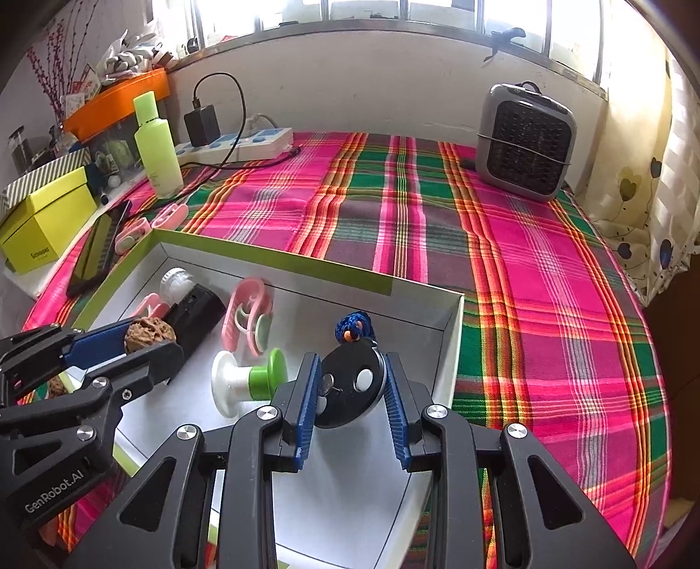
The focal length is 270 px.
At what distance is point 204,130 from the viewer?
328mm

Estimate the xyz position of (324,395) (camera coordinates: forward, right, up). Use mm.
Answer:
(112, -10, -44)

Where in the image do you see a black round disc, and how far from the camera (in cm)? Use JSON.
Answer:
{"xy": [350, 385], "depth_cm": 10.7}

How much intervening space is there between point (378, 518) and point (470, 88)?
22.67 inches

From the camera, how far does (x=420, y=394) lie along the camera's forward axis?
8.9cm

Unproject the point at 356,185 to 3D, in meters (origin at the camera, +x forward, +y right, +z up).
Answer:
(0.271, 0.009, 0.115)

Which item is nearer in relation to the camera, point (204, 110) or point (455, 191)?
point (455, 191)

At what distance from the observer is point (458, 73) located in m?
0.329

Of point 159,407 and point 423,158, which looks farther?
point 423,158

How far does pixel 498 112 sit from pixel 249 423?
1.089 feet

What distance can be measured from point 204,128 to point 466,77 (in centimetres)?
45.8

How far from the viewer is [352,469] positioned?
10.8cm

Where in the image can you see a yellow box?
(48, 219)

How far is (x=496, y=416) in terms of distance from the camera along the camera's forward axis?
4.67 inches

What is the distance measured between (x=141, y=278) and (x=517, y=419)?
0.291 meters

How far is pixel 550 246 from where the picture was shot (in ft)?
0.685

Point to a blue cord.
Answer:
(352, 326)

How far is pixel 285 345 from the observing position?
0.499 feet

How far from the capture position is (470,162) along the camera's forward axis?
0.319m

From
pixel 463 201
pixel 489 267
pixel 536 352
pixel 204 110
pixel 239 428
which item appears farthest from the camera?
pixel 204 110

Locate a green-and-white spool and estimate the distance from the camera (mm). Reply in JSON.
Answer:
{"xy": [250, 381], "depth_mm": 112}
